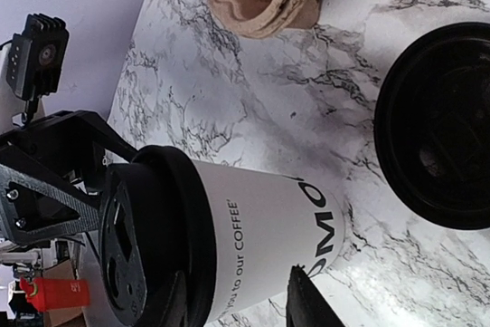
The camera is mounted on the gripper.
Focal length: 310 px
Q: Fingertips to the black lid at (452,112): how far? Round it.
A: 0.12 meters
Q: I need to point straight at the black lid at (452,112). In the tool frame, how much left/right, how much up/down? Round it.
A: 0.10 meters right, then 0.04 meters up
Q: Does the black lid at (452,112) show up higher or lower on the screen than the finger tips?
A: higher
